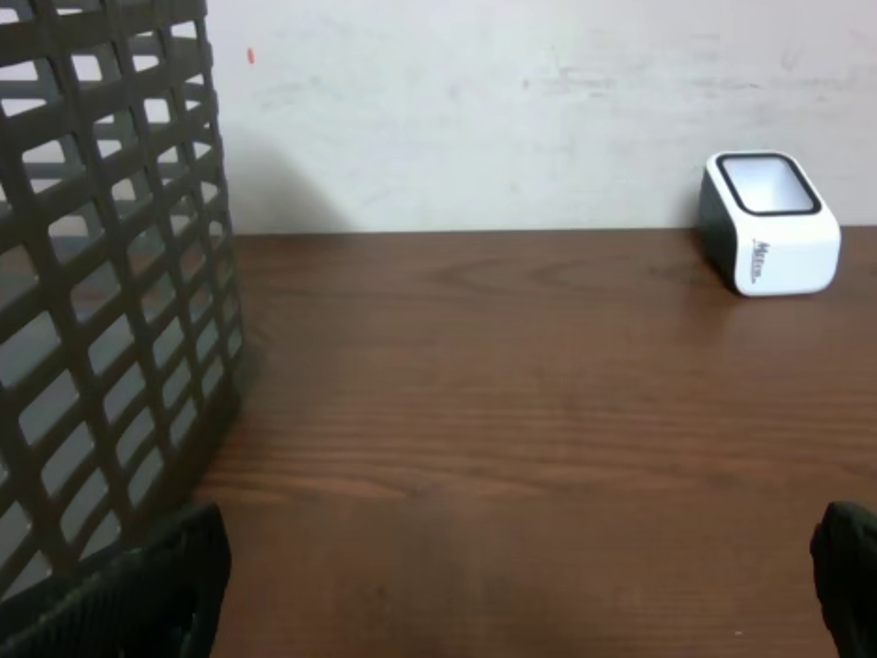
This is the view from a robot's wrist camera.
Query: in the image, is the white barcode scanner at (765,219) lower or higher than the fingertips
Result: The white barcode scanner at (765,219) is higher in the image.
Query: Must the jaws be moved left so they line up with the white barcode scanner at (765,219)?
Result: Nope
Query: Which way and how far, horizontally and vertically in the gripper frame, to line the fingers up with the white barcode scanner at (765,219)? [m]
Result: You'd move 0.197m right and 0.066m down.
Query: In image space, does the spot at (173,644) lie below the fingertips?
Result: Yep.
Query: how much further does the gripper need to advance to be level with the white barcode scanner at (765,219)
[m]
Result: Still 0.398m.
